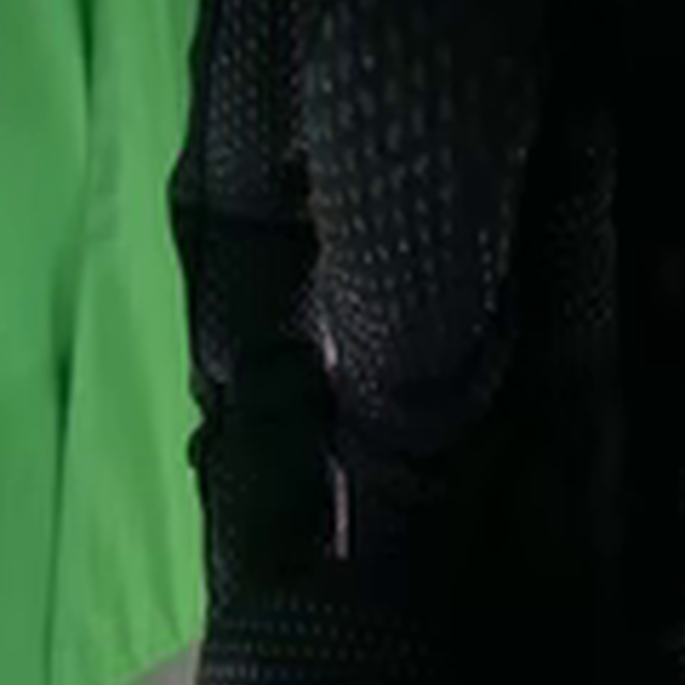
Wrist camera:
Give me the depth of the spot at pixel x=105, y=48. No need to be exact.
118 cm, roughly.
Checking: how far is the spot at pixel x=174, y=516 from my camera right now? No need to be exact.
149 cm or so.
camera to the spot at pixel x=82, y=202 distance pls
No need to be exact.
It's roughly 121 cm from the lens.
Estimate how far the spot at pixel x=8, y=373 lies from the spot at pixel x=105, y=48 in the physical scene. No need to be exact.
It's about 34 cm.
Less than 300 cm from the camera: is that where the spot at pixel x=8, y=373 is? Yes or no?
Yes
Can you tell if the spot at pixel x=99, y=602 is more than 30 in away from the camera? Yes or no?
Yes
